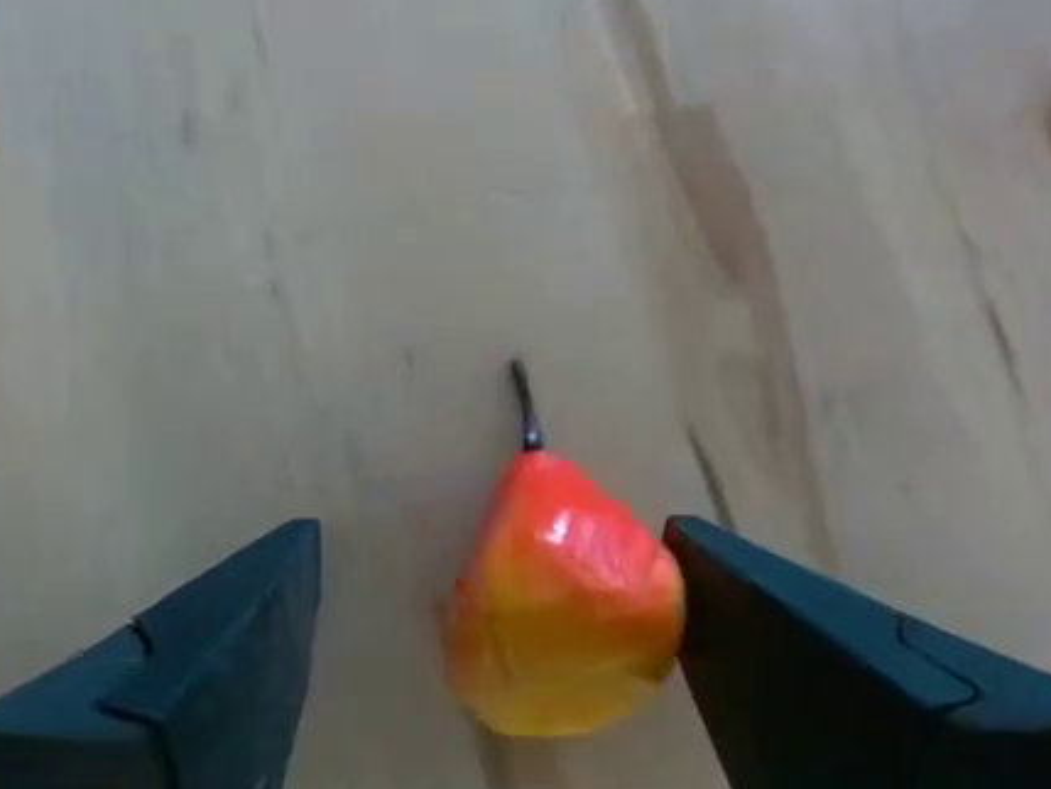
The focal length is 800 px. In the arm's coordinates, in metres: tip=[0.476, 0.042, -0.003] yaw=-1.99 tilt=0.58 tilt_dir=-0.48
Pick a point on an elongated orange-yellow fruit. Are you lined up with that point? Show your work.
Elongated orange-yellow fruit: at (569, 601)
Going straight down, the gripper lands at: (508, 562)
Gap right in the picture ≈ 0.004 m
Gap up in the picture ≈ -0.005 m
Picture right, in the arm's axes = (cos(yaw), sin(yaw)) = (cos(-1.99), sin(-1.99)) = (-0.407, -0.913)
Picture up, in the arm's axes = (-sin(yaw), cos(yaw)) = (0.913, -0.407)
Move = gap right · picture right + gap up · picture up = 0.004 · (-0.407, -0.913) + (-0.005) · (0.913, -0.407) = (-0.006, -0.002) m
Goal = tip + move = (0.476, 0.042) + (-0.006, -0.002) = (0.470, 0.040) m
Distance to move = √((-0.006)² + (-0.002)²) = 0.006 m
Lined up (within 0.02 m)? 0.006 < 0.02, so yes
